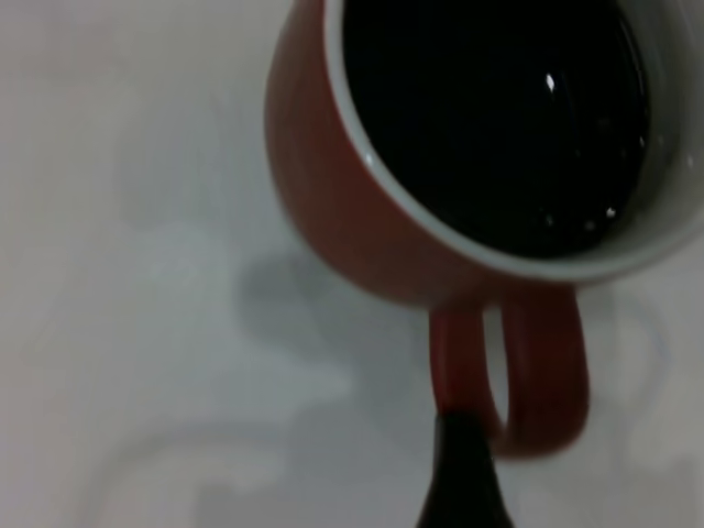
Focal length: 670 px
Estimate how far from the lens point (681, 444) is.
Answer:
The depth of point (681, 444) is 22.5 centimetres.
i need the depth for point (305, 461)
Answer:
In this image, the depth of point (305, 461) is roughly 20.4 centimetres.
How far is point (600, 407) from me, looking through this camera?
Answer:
The z-distance from the camera to point (600, 407) is 22.1 centimetres.
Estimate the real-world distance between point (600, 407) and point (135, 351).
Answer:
The real-world distance between point (600, 407) and point (135, 351) is approximately 14.8 centimetres.
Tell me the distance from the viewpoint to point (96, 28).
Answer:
In this image, the depth of point (96, 28) is roughly 19.6 centimetres.
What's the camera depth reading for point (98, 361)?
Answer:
The picture puts point (98, 361) at a depth of 19.4 centimetres.
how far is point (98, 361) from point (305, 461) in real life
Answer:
As the crow flies, point (305, 461) to point (98, 361) is 6.8 centimetres.
